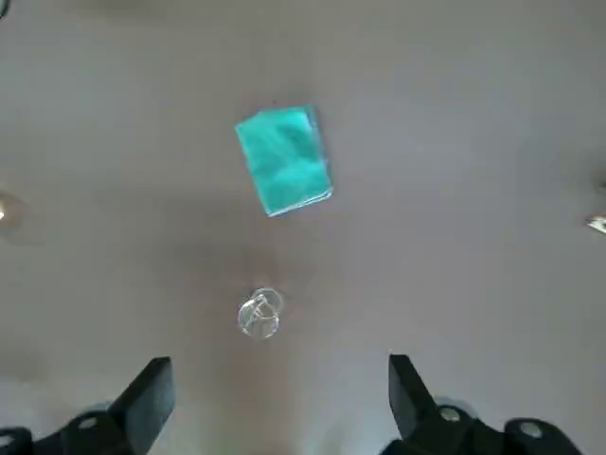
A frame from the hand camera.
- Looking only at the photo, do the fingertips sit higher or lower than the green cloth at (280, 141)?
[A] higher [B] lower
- B
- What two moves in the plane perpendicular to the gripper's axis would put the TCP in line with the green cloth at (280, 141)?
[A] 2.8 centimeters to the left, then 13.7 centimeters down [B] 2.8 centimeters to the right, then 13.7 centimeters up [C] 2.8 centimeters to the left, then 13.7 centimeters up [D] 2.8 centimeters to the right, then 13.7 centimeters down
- C
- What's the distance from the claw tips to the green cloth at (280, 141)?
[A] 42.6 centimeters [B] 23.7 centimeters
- A
